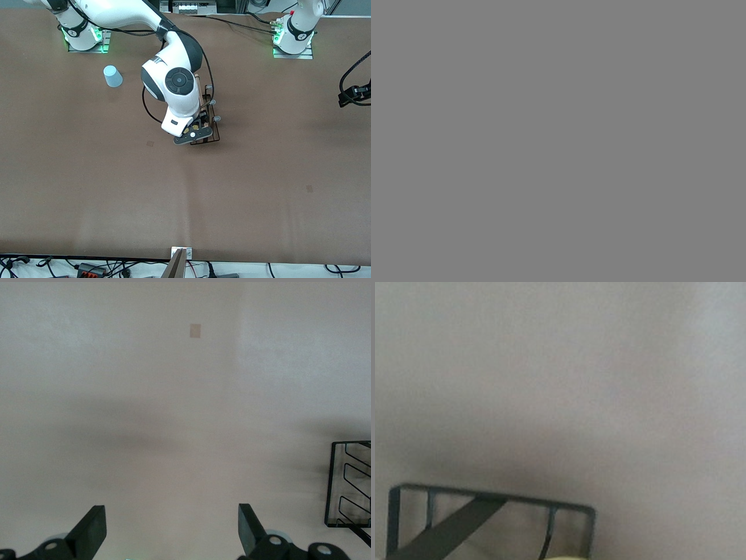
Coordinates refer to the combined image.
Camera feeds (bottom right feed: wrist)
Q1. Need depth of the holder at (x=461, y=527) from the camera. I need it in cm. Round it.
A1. Approx. 28 centimetres

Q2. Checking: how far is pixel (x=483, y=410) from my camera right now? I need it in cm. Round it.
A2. Approx. 33 centimetres

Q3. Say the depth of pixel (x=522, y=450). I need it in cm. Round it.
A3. Approx. 33 centimetres

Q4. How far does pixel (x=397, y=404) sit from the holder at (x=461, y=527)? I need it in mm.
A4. Approx. 102 millimetres

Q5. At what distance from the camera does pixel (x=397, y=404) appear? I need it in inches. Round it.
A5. Approx. 13 inches

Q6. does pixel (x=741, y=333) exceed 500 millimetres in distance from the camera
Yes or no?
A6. No

